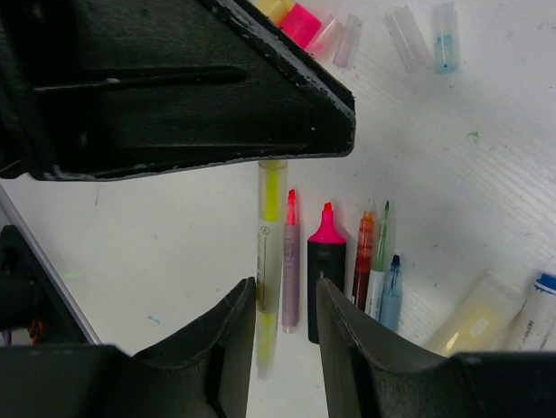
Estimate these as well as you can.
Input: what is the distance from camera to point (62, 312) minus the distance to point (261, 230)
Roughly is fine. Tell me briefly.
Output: Depth difference is 0.28 metres.
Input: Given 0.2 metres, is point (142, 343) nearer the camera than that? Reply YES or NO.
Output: NO
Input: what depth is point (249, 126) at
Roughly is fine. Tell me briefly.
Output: 0.10 metres, roughly.
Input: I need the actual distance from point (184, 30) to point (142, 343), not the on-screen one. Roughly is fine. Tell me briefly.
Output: Somewhere around 0.34 metres.
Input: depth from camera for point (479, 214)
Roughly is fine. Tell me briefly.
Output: The depth is 0.20 metres.
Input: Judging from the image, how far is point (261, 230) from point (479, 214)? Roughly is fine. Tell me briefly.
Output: Best guess: 0.15 metres.
